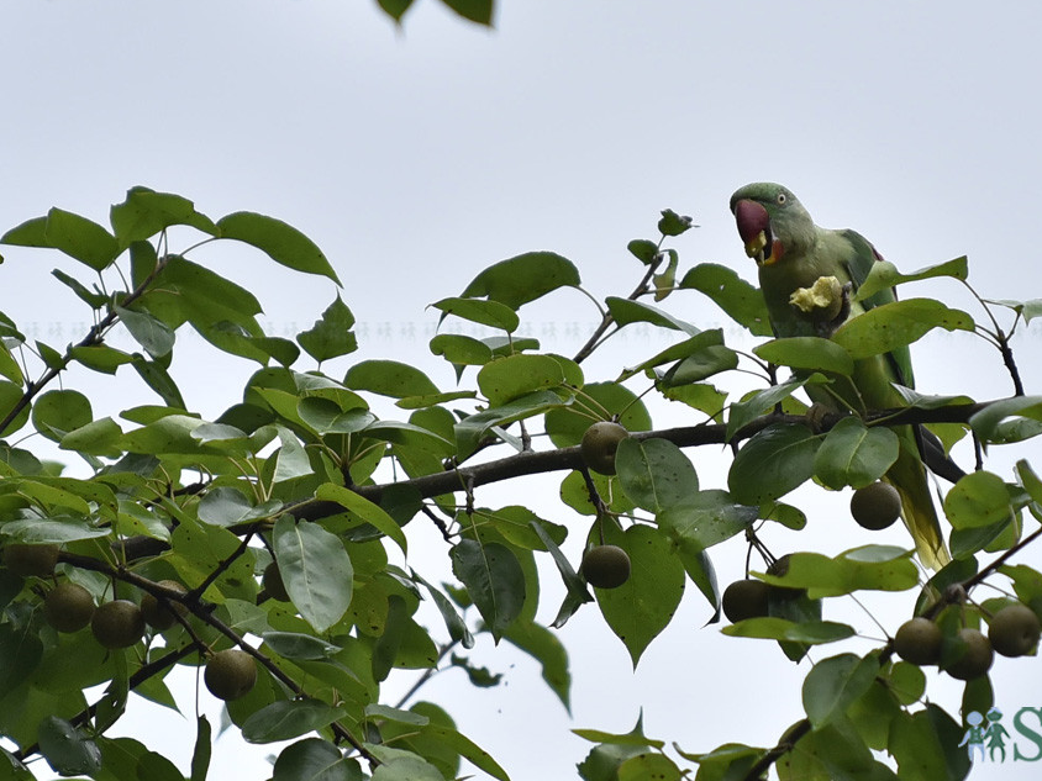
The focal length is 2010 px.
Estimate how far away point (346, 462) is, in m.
2.575
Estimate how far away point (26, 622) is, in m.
2.572
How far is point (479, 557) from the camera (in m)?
2.565
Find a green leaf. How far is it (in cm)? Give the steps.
Position in the image: (848, 571)
Opposite edges: (761, 578), (915, 566)
Apparent size = √((915 - 761)² + (578 - 566)²) = 154 px
Actual size ≈ 17.0 cm
Depth = focal length × actual size / apparent size = 2010 × 17.0 / 154 = 221.9 cm
